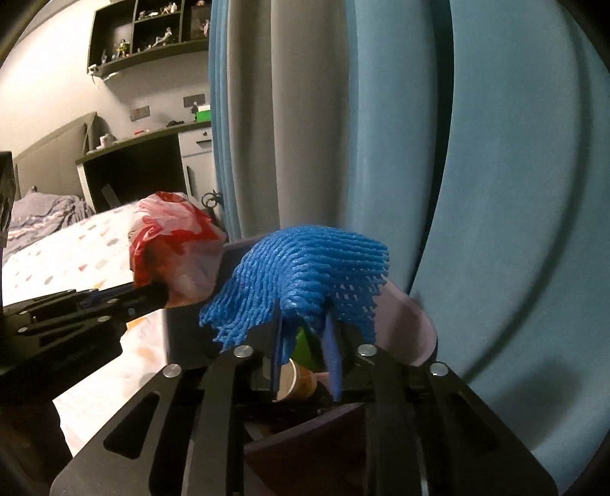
For the log: distance between the point at (234, 381) and the point at (419, 335)? Answer in cm. Just the number. 20
Along the viewing direction, how far away is the point at (119, 273)? Answer in cm. Just the number. 30
How far back from the lens is the point at (372, 155)? Answer in cm. Just the number. 22
What's the z-distance of the point at (273, 451) from the camera? Answer in cm. Just the number. 11
what depth is the point at (256, 349) at
Answer in cm. Just the number. 8
What's the camera depth reading for the point at (234, 381)? Answer in cm. Just the number. 6
Do you think the point at (419, 335) or the point at (116, 181) is closer to the camera? point at (419, 335)
